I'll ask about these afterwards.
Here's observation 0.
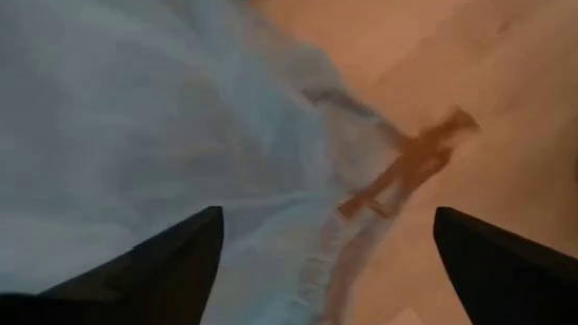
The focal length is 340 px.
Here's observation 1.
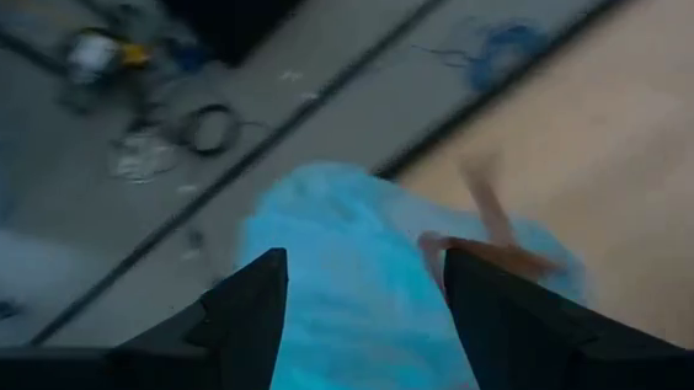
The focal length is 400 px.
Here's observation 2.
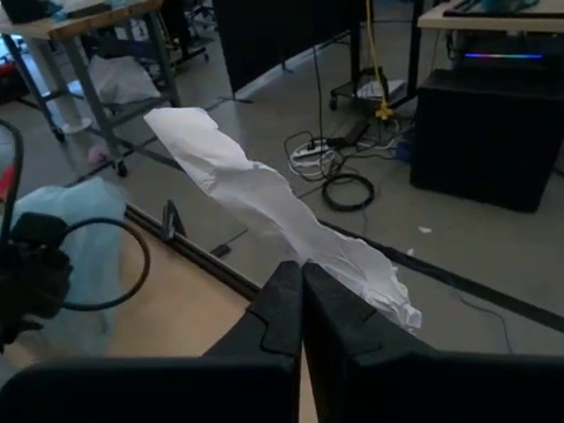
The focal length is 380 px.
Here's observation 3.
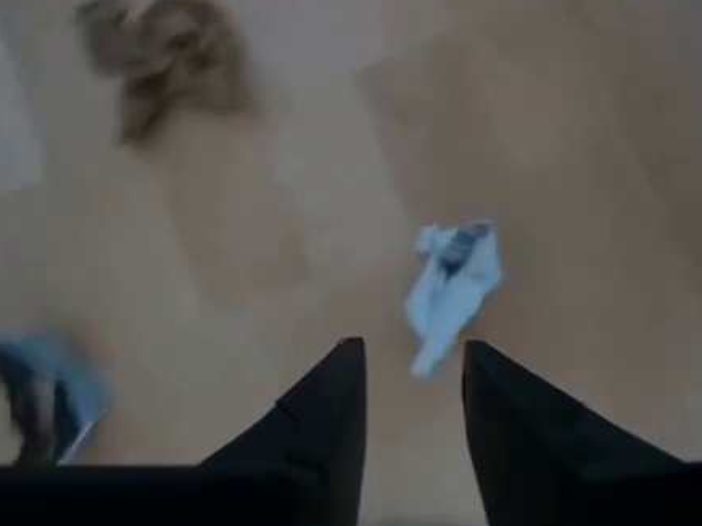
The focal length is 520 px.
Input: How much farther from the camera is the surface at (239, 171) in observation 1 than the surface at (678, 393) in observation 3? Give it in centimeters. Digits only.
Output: 163.1
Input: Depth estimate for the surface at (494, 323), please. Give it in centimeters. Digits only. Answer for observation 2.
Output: 162.1
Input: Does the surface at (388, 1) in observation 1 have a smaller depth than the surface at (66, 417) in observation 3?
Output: No.
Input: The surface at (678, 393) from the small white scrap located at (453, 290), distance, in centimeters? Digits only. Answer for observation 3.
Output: 9.1
